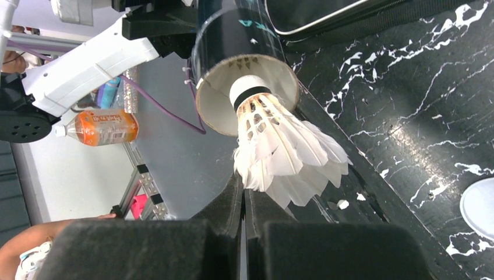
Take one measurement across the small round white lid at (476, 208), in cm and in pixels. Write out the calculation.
Physical size ~ 5.4 cm
Opposite edges: (476, 182), (476, 233)
Size in pixels = 233 - 182 = 51 px
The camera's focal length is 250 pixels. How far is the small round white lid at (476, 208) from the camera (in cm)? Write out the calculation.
Depth = focal length * physical size / size in pixels = 250 * 5.4 / 51 = 26.5 cm
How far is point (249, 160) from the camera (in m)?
0.13
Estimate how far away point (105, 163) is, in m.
2.32
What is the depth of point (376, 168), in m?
0.32
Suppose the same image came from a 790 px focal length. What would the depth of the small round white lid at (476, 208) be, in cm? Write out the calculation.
Depth = focal length * physical size / size in pixels = 790 * 5.4 / 51 = 83.6 cm
